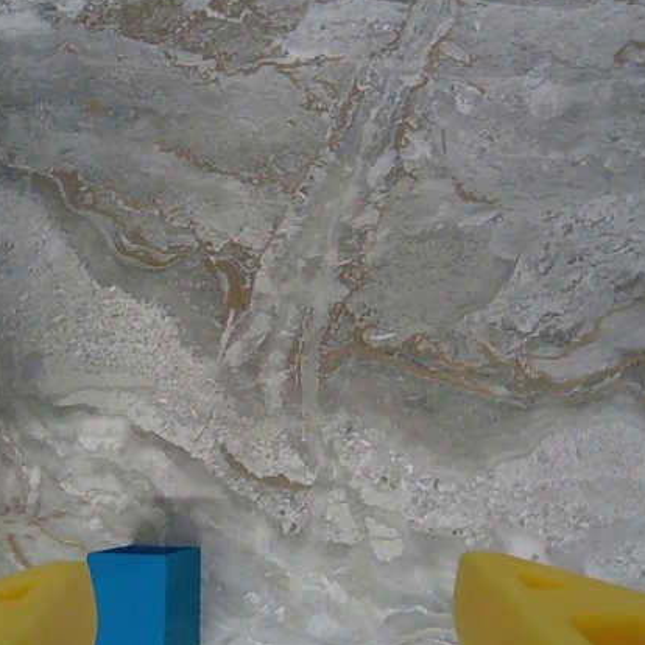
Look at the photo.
<question>What's the along-axis gap between the gripper tips and the blue block near <145, 608> (cm)?</question>
<answer>Around 8.2 cm.</answer>
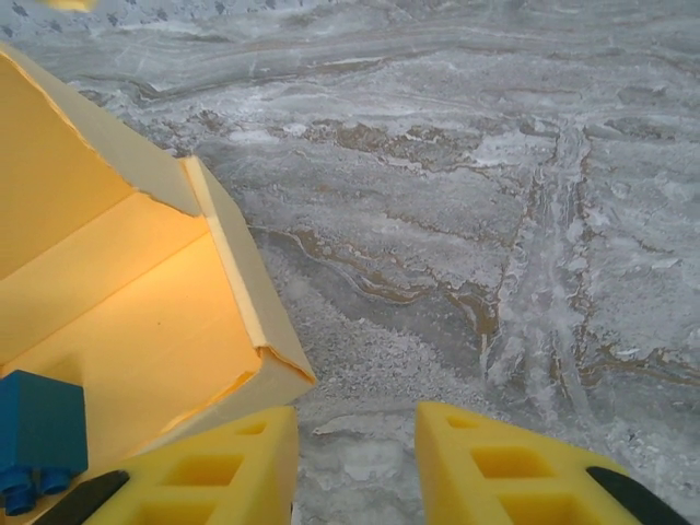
<question>What's the along-axis gap between the gripper tips and the small blue block (cm)?</question>
<answer>Around 4.8 cm.</answer>
